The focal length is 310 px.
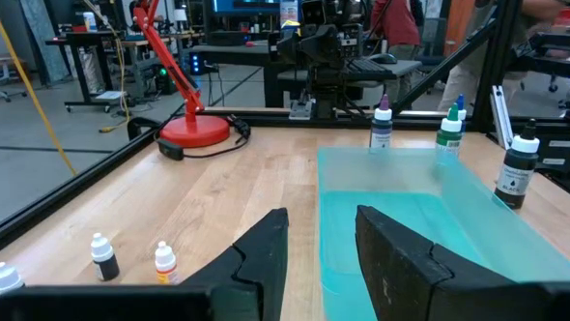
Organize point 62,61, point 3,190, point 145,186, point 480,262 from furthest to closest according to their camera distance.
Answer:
point 62,61 > point 3,190 > point 145,186 > point 480,262

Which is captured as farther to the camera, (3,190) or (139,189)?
(3,190)

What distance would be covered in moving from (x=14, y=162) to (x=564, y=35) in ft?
11.676

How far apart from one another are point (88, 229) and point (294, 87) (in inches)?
31.76

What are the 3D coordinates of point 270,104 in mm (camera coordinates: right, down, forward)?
(-51, -205, 1160)

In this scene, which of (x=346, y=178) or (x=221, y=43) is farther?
(x=221, y=43)

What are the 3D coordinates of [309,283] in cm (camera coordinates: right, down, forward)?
(2.4, 11.9, 30.1)

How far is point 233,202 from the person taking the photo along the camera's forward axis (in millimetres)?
441

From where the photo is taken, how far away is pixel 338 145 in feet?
2.067

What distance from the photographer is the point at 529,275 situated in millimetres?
258

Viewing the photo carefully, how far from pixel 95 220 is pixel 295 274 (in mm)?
271

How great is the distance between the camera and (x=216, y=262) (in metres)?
0.067

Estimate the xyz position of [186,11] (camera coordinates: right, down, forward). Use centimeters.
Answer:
(-173.5, -264.5, 553.7)

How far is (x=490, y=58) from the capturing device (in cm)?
64.8

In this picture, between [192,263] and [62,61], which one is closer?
[192,263]

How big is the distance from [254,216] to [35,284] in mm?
231

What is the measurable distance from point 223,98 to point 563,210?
3.457 metres

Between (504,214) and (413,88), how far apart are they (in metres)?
0.459

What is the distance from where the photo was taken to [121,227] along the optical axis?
0.387 m

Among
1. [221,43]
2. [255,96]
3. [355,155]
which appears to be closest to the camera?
[355,155]

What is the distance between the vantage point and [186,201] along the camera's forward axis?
1.454 feet

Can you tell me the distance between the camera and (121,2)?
405.7 cm

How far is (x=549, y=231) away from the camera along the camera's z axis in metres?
0.366
